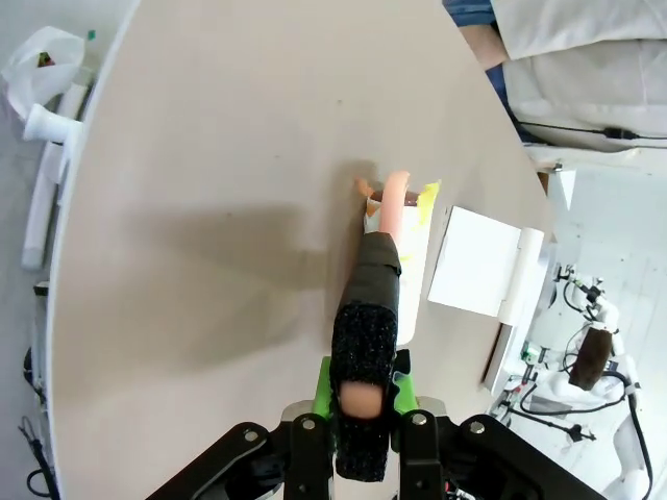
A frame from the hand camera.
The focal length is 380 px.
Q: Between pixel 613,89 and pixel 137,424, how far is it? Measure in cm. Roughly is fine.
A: 68
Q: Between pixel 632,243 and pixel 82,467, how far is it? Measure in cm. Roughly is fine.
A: 400
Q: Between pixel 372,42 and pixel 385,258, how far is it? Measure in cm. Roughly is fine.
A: 16
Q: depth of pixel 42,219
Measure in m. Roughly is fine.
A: 0.73
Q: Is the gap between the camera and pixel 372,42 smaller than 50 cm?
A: yep
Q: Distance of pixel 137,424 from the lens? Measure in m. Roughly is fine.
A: 0.16
